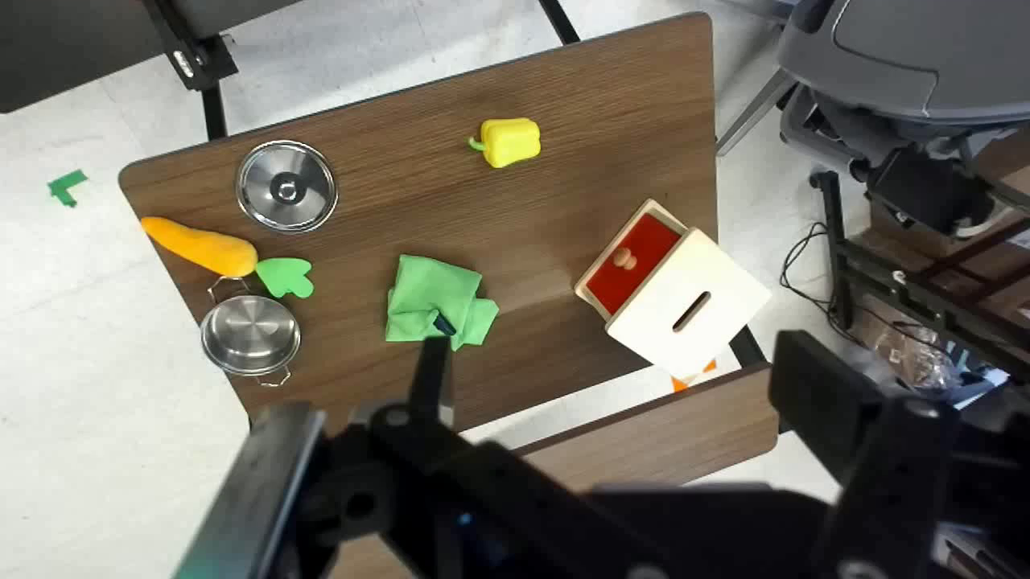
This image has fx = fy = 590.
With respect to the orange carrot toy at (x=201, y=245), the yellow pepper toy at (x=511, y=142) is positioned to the right in the frame.
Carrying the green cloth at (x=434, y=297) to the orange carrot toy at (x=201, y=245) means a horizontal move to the left in the frame.
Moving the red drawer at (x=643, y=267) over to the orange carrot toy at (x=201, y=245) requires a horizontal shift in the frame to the left.
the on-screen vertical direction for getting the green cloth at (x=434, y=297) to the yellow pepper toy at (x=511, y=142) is up
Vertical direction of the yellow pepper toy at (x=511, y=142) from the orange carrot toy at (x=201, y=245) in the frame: up
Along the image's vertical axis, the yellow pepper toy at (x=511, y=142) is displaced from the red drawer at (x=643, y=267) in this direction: up.
